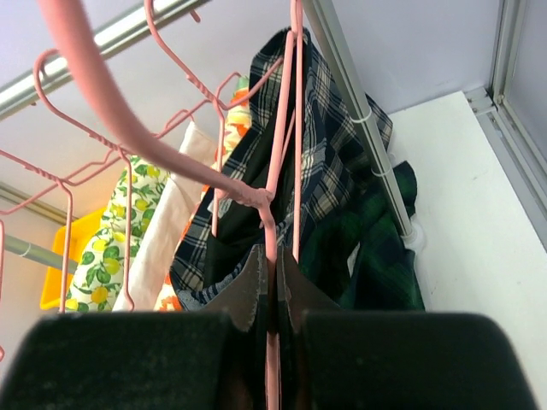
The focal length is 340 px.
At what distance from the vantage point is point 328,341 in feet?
0.105

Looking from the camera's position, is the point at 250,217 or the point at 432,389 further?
the point at 250,217

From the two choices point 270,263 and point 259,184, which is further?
point 259,184

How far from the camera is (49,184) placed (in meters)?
0.896

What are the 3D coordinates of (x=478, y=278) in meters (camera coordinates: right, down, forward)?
(0.327, 0.113, 0.538)

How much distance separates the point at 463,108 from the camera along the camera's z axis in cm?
68.9

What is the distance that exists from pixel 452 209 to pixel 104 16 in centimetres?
66.3

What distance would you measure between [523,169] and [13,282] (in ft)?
3.891

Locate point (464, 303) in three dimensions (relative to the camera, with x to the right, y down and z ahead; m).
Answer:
(0.300, 0.152, 0.530)

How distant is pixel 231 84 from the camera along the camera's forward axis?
63.7 cm

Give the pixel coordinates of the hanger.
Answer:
(271,237)

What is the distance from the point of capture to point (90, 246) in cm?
47.2

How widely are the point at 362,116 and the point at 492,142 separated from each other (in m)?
0.476

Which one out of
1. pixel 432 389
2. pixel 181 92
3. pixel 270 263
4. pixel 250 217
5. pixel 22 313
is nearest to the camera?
pixel 432 389

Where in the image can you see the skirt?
[376,256]

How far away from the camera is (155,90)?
2.133 ft

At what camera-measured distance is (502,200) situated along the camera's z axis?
1.895 ft

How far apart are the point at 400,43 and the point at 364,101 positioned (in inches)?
15.40

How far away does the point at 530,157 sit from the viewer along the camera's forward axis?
0.608m
